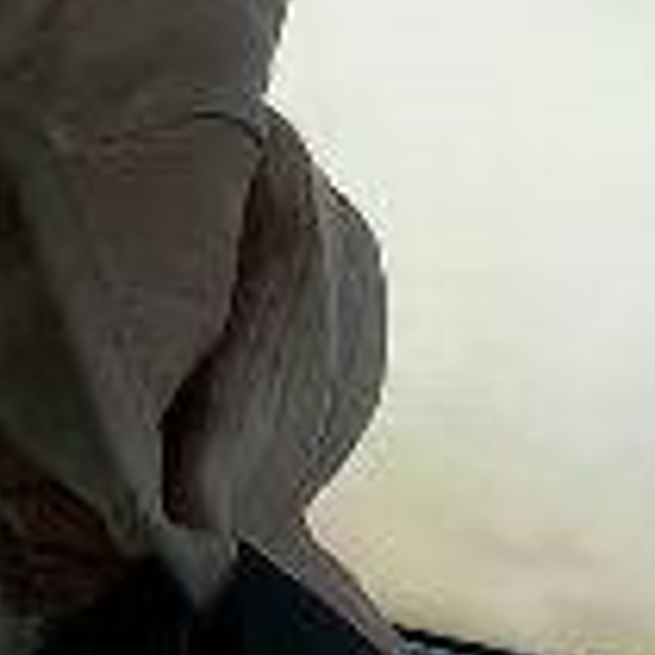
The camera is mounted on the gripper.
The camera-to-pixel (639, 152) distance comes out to 0.42 meters.
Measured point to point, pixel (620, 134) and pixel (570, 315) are 0.05 meters apart.
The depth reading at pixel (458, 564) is 0.44 meters.
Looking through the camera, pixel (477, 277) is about 0.43 meters away.
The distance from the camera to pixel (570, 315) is 0.43 meters.
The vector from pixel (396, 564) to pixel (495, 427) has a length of 0.05 meters.
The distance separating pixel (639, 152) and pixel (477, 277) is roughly 0.06 meters.
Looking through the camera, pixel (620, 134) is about 0.42 meters away.
